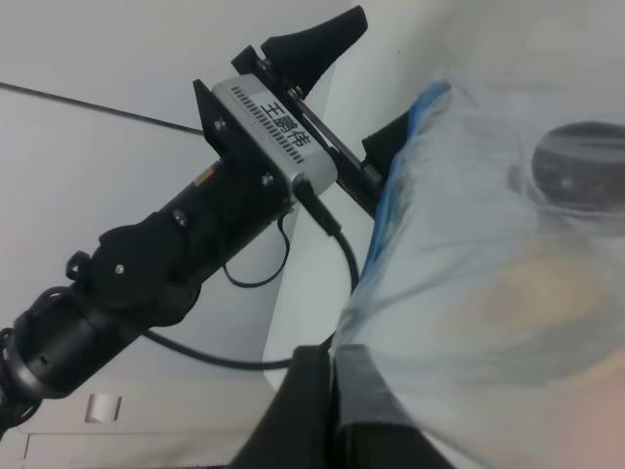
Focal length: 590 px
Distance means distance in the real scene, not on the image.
The segment joining the spot at pixel <34, 24> and the spot at pixel <51, 212> has a length of 24.1 cm.
The spot at pixel <234, 385> sits 141.1 cm from the camera.
In the real scene, the spot at pixel <153, 60> and the spot at pixel <27, 344> are separated by 53.8 cm, point to point.
The camera sees the spot at pixel <34, 24> at a depth of 71.6 cm.
Measured from the camera, the closer of the spot at pixel <51, 212> and the spot at pixel <224, 126> is the spot at pixel <224, 126>.
Checking the spot at pixel <181, 228> against the spot at pixel <153, 60>, the farther from the camera turns out to be the spot at pixel <153, 60>.
